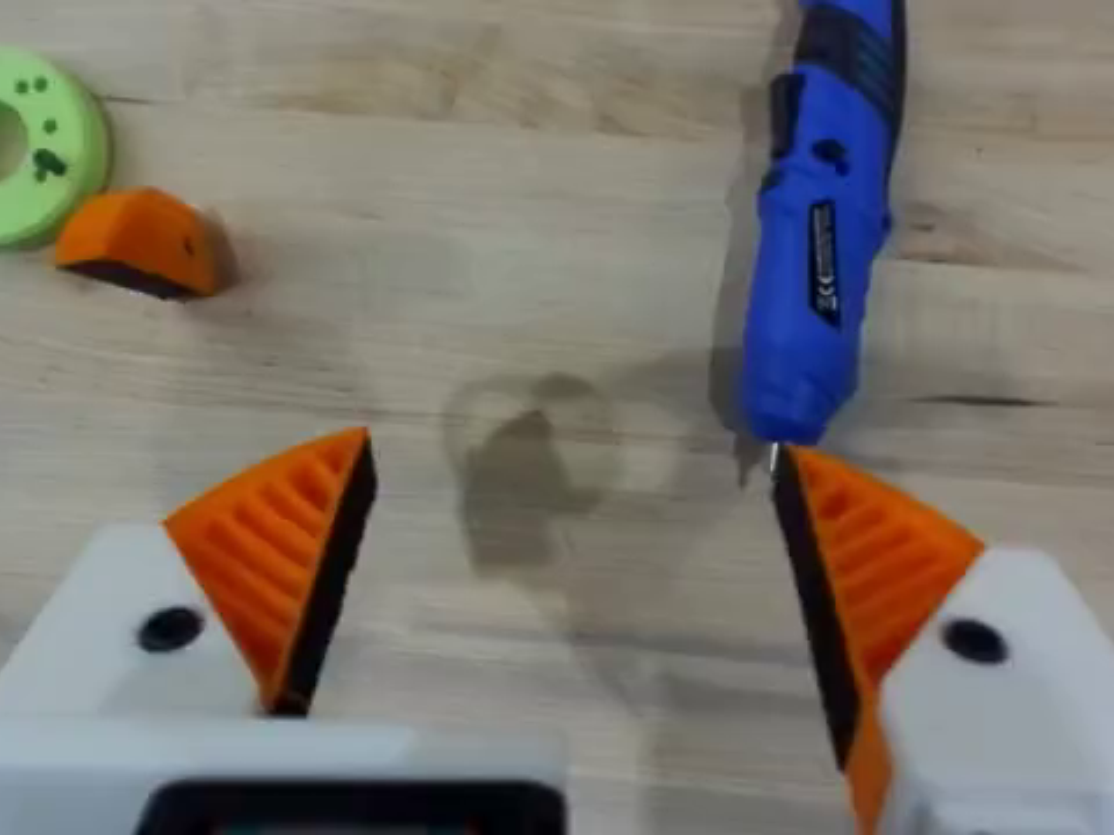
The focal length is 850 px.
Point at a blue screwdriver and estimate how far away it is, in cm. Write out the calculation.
Pixel: (841, 91)
Endpoints: (761, 213), (887, 227)
Size in the image = √((887 - 761)² + (227 - 213)²) = 127 px
Real size ≈ 5.1 cm
Distance from the camera = focal length × real size / size in the image = 850 × 5.1 / 127 = 34.1 cm
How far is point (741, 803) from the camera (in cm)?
37.4
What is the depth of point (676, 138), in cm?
37.8
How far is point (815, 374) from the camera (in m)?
0.330
